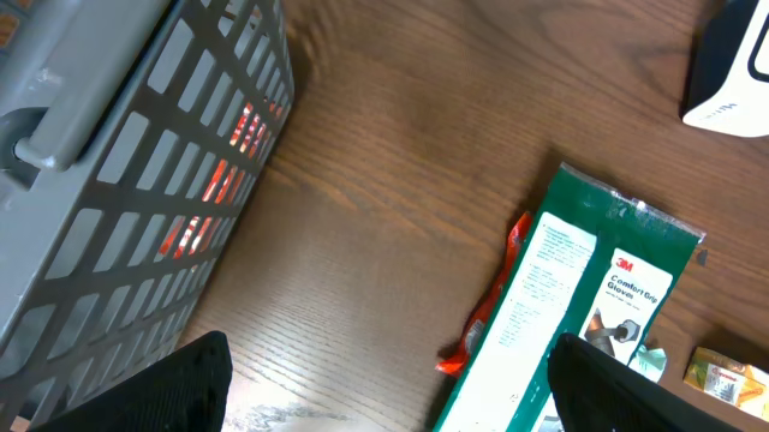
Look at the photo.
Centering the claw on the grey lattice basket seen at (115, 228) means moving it 107 mm to the left and 0 mm up.
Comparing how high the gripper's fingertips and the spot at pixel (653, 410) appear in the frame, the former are higher.
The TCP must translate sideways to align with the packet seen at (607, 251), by 187 mm to the right.
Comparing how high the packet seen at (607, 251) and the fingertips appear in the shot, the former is higher.
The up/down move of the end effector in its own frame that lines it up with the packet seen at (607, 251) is 100 mm down.
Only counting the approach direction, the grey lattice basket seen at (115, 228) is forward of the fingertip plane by 65 mm.
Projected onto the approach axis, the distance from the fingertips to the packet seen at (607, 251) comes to 213 mm.
